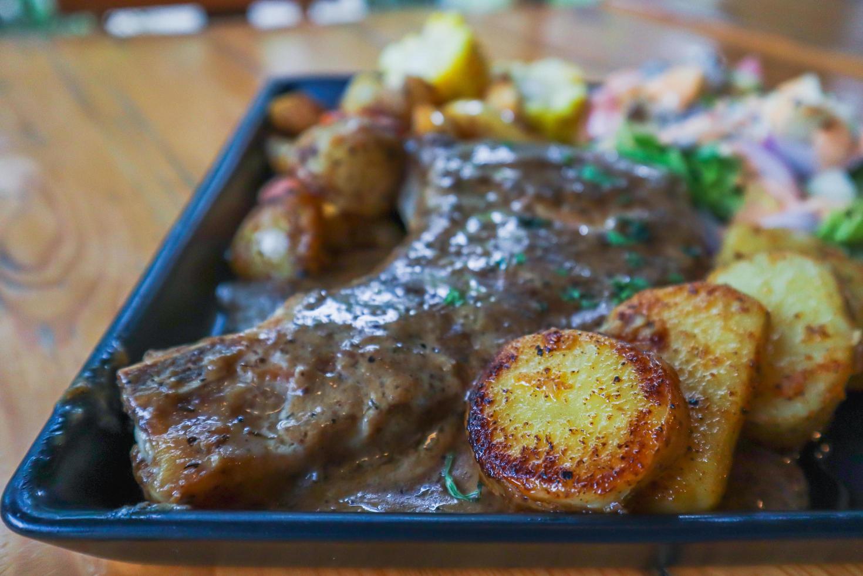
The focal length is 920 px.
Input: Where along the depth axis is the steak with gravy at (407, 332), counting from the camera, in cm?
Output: It's roughly 23.3 centimeters from the lens.
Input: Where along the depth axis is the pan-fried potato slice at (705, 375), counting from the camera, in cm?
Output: It's roughly 21.8 centimeters from the lens.
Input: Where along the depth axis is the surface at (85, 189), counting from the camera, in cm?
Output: It's roughly 34.1 centimeters from the lens.
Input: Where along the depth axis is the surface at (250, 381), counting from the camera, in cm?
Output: It's roughly 22.1 centimeters from the lens.
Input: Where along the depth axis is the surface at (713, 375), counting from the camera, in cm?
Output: It's roughly 21.7 centimeters from the lens.
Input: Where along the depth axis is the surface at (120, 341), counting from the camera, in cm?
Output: It's roughly 23.4 centimeters from the lens.
